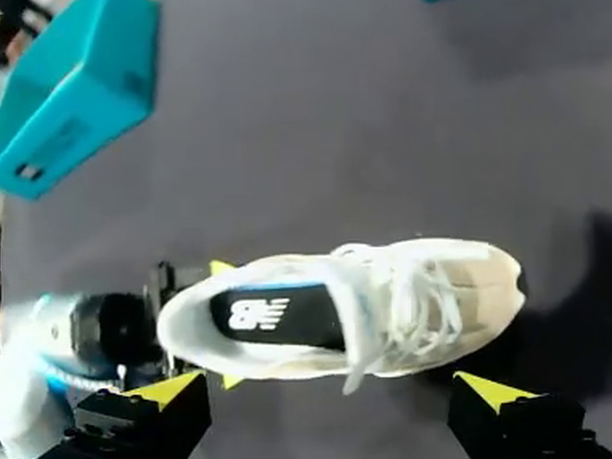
[request] Looking at this photo, what's the depth of the spot at pixel (302,190)? [cm] Tell me briefly.
[reply] About 34.2 centimetres.
[request] Say how far the spot at pixel (188,143) is from the spot at pixel (163,50). [cm] Tell me briefly.
[reply] That's roughly 22.2 centimetres.
[request] what is distance of the spot at pixel (188,143) to the camera
[cm] Tell me briefly.
[reply] 40.6 centimetres or so.
[request] Depth reading at the spot at pixel (122,134)? [cm] Tell me briefly.
[reply] Close to 46.1 centimetres.
[request] So how far away from us is the spot at pixel (129,215) in this picture? [cm] Tell me briefly.
[reply] It's 42.1 centimetres away.
[request] Is it more than 77 centimetres from the camera to the spot at pixel (262,66)?
[reply] No.
[request] I want the one farther from the camera, the spot at pixel (163,50) or the spot at pixel (530,312). Tell me briefly.
[reply] I think the spot at pixel (163,50).
